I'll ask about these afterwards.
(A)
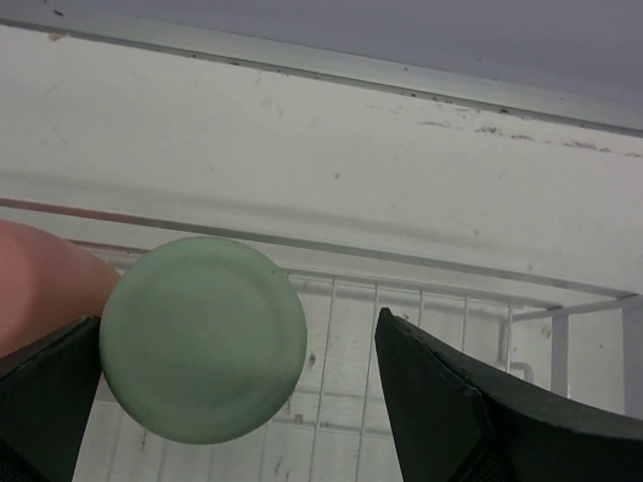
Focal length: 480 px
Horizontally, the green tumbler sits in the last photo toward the left.
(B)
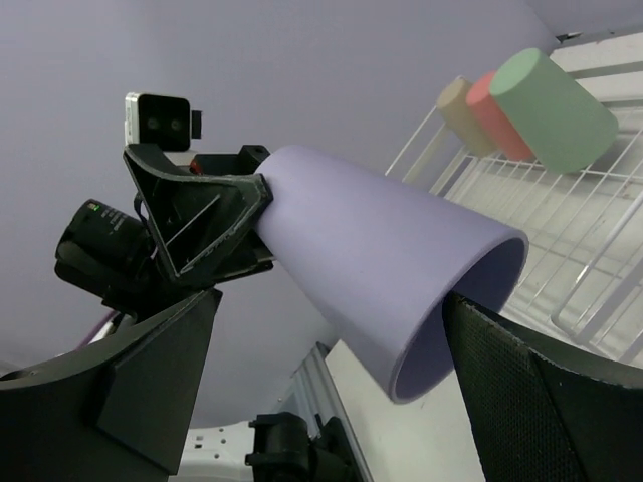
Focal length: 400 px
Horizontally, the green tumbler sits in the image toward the right.
